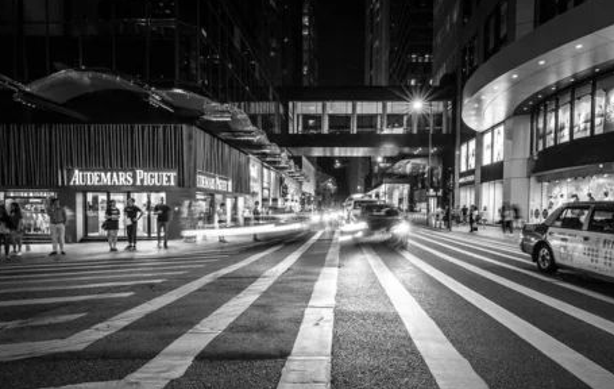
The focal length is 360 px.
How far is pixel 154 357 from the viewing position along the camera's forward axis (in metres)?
3.97

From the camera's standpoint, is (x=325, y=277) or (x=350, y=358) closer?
(x=350, y=358)

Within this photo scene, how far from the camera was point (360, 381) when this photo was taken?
10.8 ft

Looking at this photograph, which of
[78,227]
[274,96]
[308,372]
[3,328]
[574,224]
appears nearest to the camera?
[308,372]

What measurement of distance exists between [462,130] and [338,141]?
1465cm

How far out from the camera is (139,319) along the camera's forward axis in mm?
5411

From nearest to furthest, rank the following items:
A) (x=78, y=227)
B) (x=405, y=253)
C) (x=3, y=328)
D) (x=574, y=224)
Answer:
(x=3, y=328) < (x=574, y=224) < (x=405, y=253) < (x=78, y=227)

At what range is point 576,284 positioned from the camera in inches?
294

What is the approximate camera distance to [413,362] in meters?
3.67

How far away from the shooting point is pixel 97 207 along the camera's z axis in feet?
62.5

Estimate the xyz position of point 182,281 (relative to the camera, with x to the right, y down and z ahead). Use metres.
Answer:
(-2.77, 1.97, 8.28)

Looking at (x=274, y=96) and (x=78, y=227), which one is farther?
(x=274, y=96)

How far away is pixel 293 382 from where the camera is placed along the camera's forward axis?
327 cm

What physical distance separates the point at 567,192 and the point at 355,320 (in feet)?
82.1

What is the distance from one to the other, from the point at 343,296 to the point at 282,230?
13.7 m

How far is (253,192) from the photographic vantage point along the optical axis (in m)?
31.8

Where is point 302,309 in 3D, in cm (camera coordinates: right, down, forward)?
(-5, 184, 569)

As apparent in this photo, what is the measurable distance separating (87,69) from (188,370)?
14.6 metres

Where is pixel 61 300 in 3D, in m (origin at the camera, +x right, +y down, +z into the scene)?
(-4.40, 1.92, 6.77)

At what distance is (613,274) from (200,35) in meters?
20.5

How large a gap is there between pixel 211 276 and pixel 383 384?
637 cm

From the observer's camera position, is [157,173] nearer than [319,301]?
No

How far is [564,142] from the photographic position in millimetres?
22613
